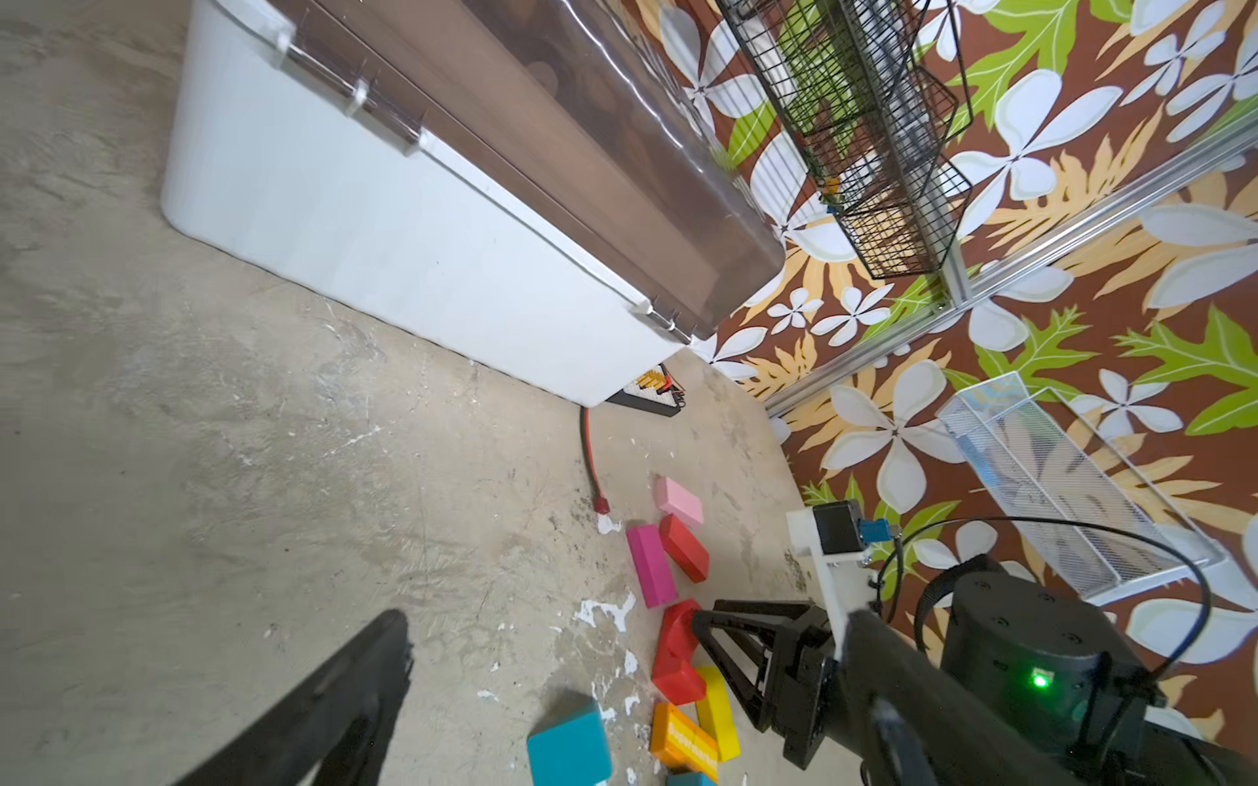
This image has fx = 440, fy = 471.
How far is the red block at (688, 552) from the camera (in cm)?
40.9
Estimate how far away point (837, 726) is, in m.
0.27
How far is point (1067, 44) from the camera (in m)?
0.50
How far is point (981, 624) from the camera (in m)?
0.21
